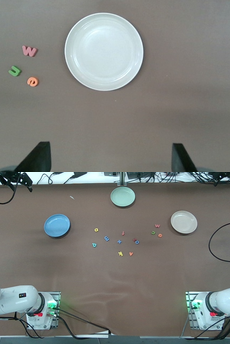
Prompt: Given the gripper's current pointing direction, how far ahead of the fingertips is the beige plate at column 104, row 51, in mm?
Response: approx. 389 mm

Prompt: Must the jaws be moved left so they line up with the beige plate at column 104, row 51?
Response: yes

